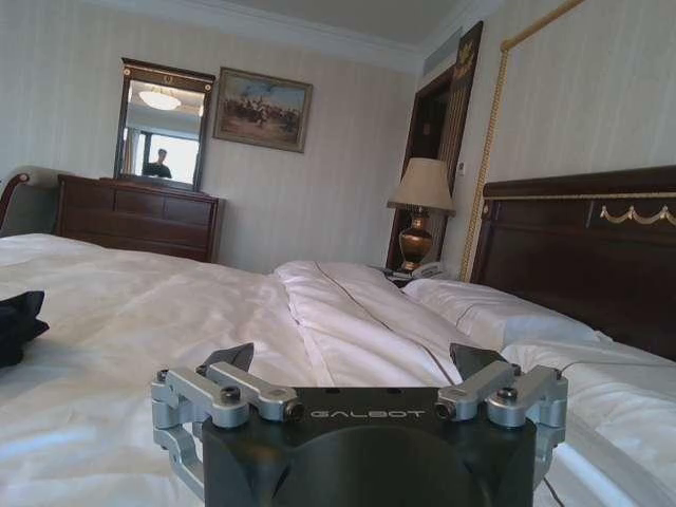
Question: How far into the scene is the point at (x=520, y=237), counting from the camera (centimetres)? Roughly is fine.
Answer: Roughly 185 centimetres.

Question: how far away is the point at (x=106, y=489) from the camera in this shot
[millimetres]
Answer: The point at (x=106, y=489) sits about 401 millimetres away.

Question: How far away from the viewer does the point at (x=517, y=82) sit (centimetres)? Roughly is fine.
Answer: Approximately 214 centimetres.

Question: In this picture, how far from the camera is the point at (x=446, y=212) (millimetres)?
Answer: It's roughly 2536 millimetres from the lens.

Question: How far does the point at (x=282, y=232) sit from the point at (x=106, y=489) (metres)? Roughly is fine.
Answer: Just about 3.44 metres.

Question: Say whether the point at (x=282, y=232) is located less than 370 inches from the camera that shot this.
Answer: yes

